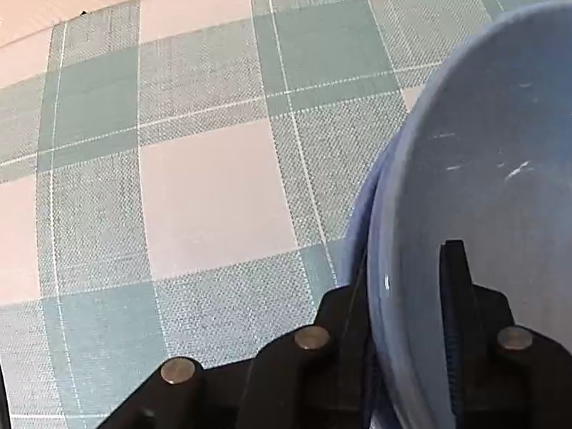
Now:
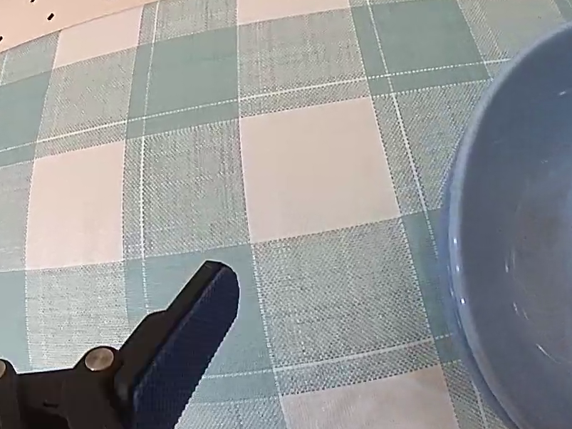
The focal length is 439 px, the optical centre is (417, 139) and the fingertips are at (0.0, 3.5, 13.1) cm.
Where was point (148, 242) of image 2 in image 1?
[61, 280]
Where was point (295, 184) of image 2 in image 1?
[193, 216]
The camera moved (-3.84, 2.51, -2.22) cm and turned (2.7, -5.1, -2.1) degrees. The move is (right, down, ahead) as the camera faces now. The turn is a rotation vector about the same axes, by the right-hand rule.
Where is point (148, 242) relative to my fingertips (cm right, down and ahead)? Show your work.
In image 1: (61, 280)
Lens distortion: too large to triangulate
Estimated depth ≈ 23.0 cm
Right of the camera ≈ -16.7 cm
Down from the camera ≈ 6.4 cm
Offset = (right, down, depth) − fingertips = (-16.7, 6.4, 23.0) − (0.0, 3.5, 13.1) = (-16.7, 2.9, 9.9) cm
Would closing now pinch that exact spot? no
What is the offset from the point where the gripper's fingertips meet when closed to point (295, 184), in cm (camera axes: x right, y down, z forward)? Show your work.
In image 1: (193, 216)
Lens distortion: too large to triangulate
Estimated depth ≈ 26.3 cm
Right of the camera ≈ -7.5 cm
Down from the camera ≈ 2.8 cm
Offset = (right, down, depth) − fingertips = (-7.5, 2.8, 26.3) − (0.0, 3.5, 13.1) = (-7.5, -0.7, 13.2) cm
Would closing now pinch that exact spot? no
